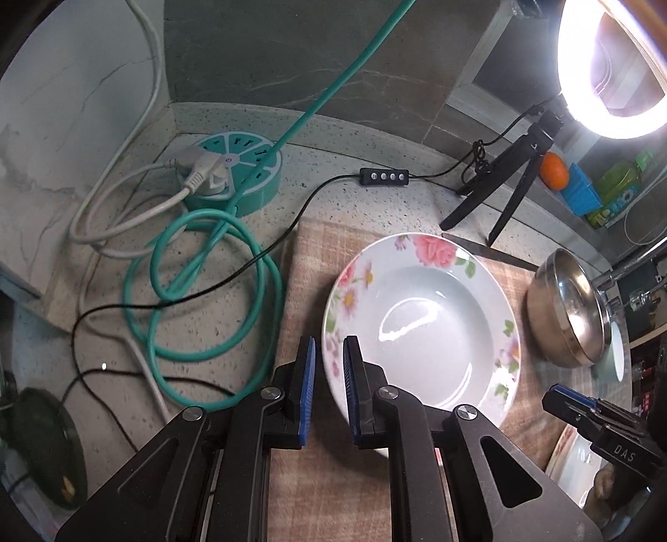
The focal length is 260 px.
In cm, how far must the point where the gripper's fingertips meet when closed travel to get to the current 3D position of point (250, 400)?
6.4

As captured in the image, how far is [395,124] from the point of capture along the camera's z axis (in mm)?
281

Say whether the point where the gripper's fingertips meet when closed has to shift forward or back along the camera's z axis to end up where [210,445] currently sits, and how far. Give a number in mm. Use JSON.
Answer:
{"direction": "back", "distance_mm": 71}

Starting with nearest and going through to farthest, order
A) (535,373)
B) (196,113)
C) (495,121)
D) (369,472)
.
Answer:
1. (369,472)
2. (535,373)
3. (196,113)
4. (495,121)

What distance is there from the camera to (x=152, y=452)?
45 mm

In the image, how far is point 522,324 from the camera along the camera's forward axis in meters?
0.23

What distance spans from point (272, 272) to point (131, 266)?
0.14 m

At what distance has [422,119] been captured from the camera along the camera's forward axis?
0.27m

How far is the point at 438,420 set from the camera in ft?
0.22

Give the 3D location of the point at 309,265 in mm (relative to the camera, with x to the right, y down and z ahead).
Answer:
(-15, -9, 196)

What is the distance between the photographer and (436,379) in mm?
181

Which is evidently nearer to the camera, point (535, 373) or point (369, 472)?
point (369, 472)

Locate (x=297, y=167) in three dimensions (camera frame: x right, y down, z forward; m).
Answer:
(-0.039, -0.133, 0.291)

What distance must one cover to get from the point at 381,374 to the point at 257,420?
48 millimetres

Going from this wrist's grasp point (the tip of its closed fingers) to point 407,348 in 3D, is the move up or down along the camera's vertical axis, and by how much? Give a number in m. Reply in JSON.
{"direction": "down", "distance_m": 0.020}

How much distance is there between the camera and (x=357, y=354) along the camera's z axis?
0.331ft

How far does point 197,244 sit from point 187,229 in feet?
0.07

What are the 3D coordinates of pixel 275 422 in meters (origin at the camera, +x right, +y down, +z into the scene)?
(-0.016, 0.044, 0.067)

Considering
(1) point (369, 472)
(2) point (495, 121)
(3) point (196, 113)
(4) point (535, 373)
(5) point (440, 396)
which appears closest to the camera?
(1) point (369, 472)

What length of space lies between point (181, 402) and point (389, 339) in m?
0.17

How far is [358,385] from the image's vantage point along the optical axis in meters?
0.08

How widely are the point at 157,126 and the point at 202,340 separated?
27.1cm

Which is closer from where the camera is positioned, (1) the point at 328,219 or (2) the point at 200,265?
(2) the point at 200,265

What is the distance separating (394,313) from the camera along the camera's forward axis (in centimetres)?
19.3

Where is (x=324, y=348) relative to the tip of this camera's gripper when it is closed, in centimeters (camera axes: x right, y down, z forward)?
(-0.2, 0.6, 1.1)

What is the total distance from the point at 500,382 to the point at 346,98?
1.114 feet

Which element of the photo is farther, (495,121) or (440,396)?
(495,121)
